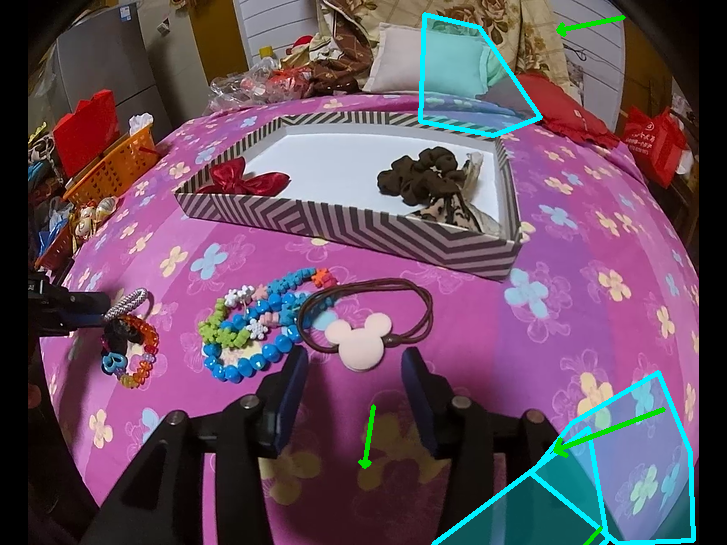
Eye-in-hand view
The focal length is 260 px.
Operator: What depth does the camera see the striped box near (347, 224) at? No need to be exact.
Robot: 0.17 m
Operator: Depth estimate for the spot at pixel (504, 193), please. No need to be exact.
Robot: 0.18 m
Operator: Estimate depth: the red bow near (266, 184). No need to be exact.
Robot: 0.24 m
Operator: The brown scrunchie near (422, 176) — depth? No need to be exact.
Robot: 0.18 m
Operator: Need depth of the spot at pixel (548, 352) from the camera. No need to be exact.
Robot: 0.12 m
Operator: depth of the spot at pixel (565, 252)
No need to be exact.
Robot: 0.16 m
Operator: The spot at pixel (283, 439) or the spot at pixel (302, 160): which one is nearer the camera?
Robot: the spot at pixel (283, 439)
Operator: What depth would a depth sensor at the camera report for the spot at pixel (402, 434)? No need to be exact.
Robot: 0.11 m
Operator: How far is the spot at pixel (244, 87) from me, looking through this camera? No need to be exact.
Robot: 0.73 m
